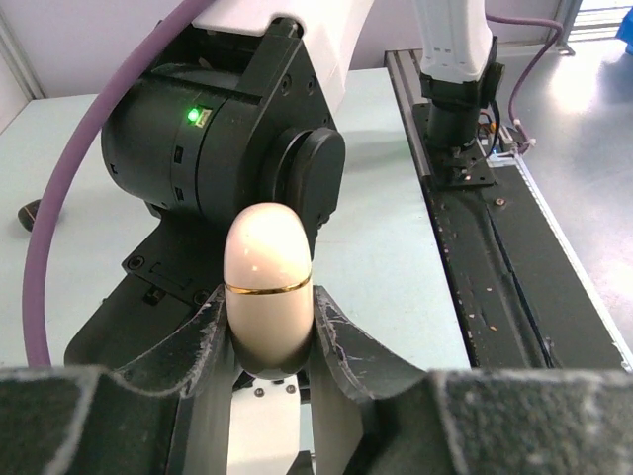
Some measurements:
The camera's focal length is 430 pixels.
Q1. So how far is the point at <228, 133> from the point at <170, 199>? Answer in cm.
A1. 3.6 cm

Q2. The point at <85, 168> nearer to the lens than the point at <133, 98>?
A2. no

Q3. Need depth of the point at <228, 133> from the camera. Answer in cm.
A3. 13.5 cm

Q4. What's the camera's distance to the point at <170, 199>? Answer in cm.
A4. 15.1 cm

Q5. The point at <133, 98> is how far from the point at <426, 19>? Answer in cm.
A5. 37.2 cm

